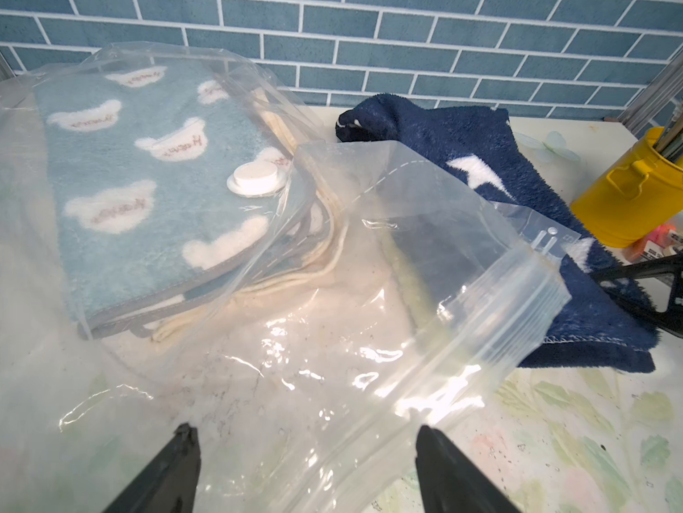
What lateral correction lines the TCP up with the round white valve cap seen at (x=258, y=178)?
4.6 cm to the left
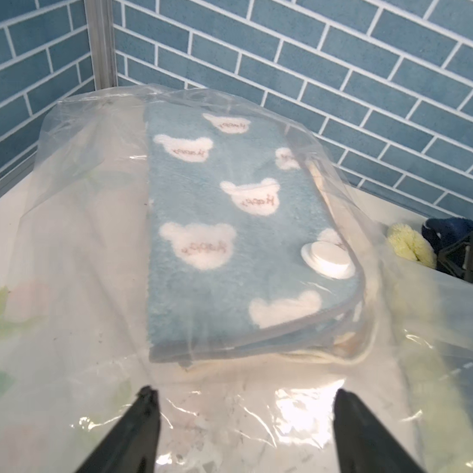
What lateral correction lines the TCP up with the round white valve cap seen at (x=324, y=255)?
8.3 cm to the right
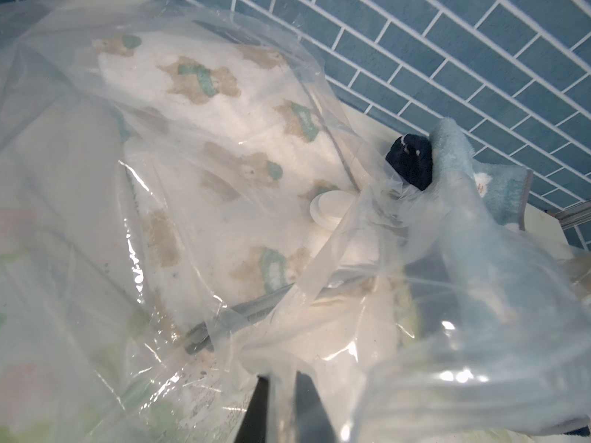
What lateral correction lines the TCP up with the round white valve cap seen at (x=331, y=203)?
5.2 cm to the right
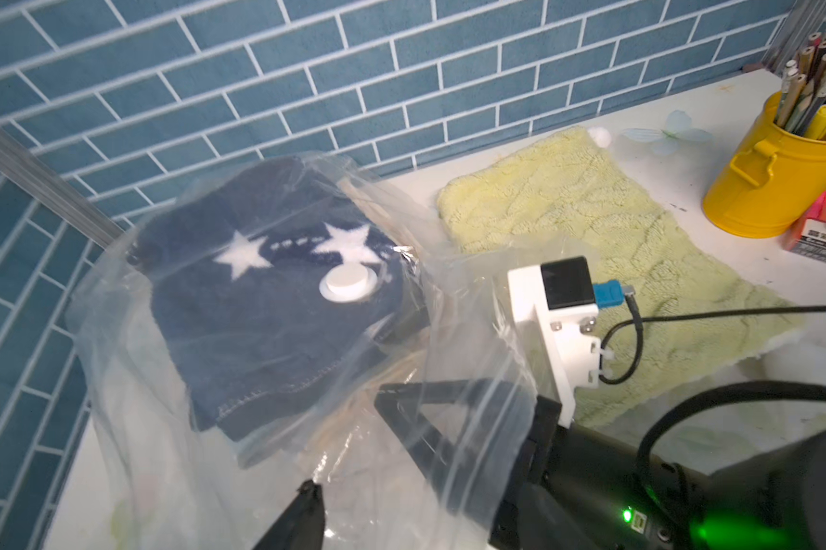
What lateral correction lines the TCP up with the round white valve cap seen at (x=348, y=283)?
6.7 cm to the left
